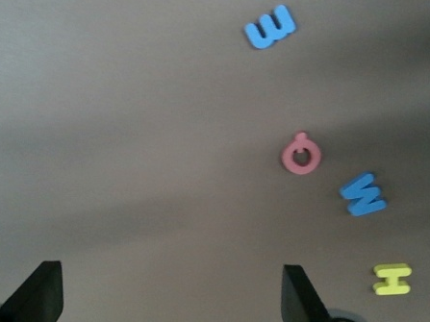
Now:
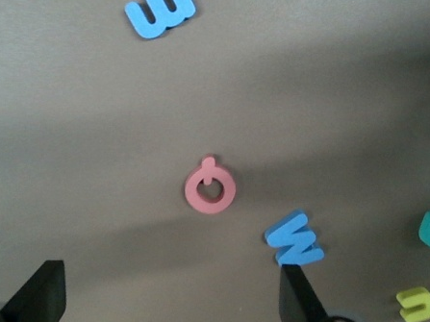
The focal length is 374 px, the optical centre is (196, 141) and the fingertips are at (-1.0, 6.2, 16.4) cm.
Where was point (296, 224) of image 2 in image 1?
[364, 182]
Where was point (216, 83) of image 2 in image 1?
[309, 78]
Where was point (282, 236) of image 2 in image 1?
[353, 191]
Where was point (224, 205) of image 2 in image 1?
[312, 167]
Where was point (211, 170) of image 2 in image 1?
[302, 142]
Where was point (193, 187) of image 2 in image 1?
[289, 155]
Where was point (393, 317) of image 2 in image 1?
out of view
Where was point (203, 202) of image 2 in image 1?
[296, 166]
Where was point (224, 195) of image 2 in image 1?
[312, 160]
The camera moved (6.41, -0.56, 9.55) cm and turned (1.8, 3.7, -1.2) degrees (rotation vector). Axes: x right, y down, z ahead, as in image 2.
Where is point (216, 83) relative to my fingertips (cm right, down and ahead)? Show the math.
In image 1: (309, 78)
Lens distortion: small
Corrected for the turn = (309, 78) rotated by (-1.8, -3.7, 1.2) degrees = (284, 93)
Shift in x = 284 - 216 = 68 px
Pixels from centre = 284 - 196 = 88 px
Depth = (focal length * move right - pixels from centre * move ahead) / shift = (374 * 6.41 - 88 * 9.55) / 68 = (2397.34 - 840.4) / 68 = 1556.94 / 68 = 22.9 cm
Right of the camera = (x - centre x) * depth / focal length = (216 - 196) * 22.9 / 374 = 1.2 cm
Down from the camera = (y - centre y) * depth / focal length = (83 - 141) * 22.9 / 374 = -3.6 cm
Offset = (right, down, depth) - fingertips = (1.2, -3.6, 22.9) - (-1.0, 6.2, 16.4) = (2.2, -9.8, 6.5) cm
Between the fingers? no
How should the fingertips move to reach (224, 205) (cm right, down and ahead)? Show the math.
In image 1: (312, 167)
Lens distortion: small
Corrected for the turn = (312, 167) rotated by (-1.8, -3.7, 1.2) degrees = (286, 180)
Shift in x = 286 - 224 = 62 px
Pixels from centre = 286 - 196 = 90 px
Depth = (focal length * move right - pixels from centre * move ahead) / shift = (374 * 6.41 - 90 * 9.55) / 62 = (2397.34 - 859.5) / 62 = 1537.84 / 62 = 24.8 cm
Right of the camera = (x - centre x) * depth / focal length = (224 - 196) * 24.8 / 374 = 1.9 cm
Down from the camera = (y - centre y) * depth / focal length = (205 - 141) * 24.8 / 374 = 4.2 cm
Offset = (right, down, depth) - fingertips = (1.9, 4.2, 24.8) - (-1.0, 6.2, 16.4) = (2.9, -2.0, 8.4) cm
Between the fingers? no
